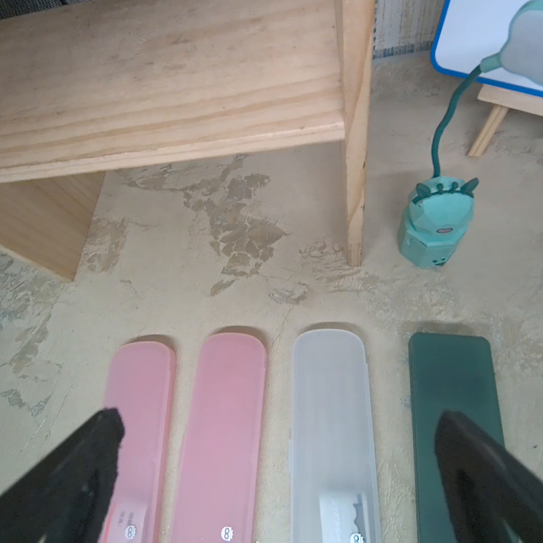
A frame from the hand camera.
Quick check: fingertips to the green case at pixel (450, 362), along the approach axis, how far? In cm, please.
~17.5 centimeters.

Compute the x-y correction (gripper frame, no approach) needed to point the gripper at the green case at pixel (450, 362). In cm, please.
Right 16.2 centimeters and down 14.8 centimeters.

